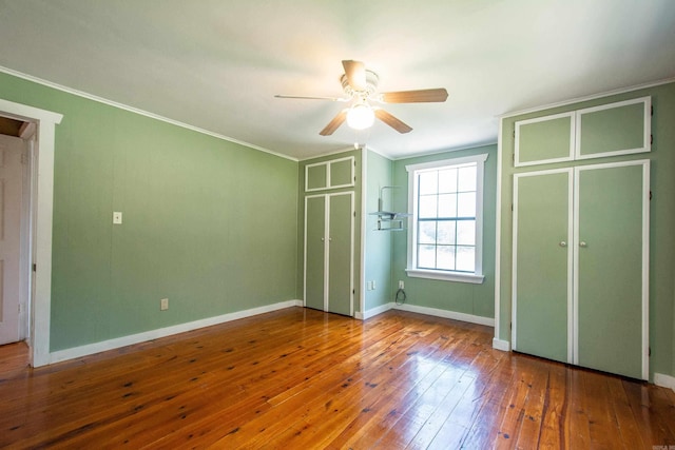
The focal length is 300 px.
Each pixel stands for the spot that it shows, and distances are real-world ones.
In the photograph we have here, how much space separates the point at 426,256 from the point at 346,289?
1.33 metres

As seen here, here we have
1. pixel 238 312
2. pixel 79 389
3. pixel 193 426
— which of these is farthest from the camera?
pixel 238 312

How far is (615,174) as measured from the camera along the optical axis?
8.25 ft

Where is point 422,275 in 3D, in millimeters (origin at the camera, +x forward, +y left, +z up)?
(4496, -1275, -760)

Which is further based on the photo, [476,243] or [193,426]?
[476,243]

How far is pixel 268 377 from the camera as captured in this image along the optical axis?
2416mm

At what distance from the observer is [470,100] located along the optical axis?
2719 mm

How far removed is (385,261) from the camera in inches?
183

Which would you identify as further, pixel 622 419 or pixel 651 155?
pixel 651 155

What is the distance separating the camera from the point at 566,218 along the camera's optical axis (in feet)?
8.89

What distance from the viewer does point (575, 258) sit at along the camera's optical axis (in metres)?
2.67

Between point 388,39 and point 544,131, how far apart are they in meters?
1.93

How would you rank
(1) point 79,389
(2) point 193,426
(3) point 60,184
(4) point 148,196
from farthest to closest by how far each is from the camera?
(4) point 148,196
(3) point 60,184
(1) point 79,389
(2) point 193,426

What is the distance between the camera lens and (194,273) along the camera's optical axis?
11.7ft

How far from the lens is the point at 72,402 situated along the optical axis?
79.6 inches

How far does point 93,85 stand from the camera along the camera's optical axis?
2.55 metres

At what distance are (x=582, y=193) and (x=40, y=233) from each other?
4639mm

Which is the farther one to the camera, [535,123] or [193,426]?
[535,123]

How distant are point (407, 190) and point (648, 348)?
3.08m

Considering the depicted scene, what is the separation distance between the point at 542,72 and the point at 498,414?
8.01ft

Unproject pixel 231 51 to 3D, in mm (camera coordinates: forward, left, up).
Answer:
(2014, 713, 1171)

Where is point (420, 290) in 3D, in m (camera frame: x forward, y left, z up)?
(4.52, -1.25, -0.99)

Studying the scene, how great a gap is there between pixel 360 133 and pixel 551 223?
87.8 inches
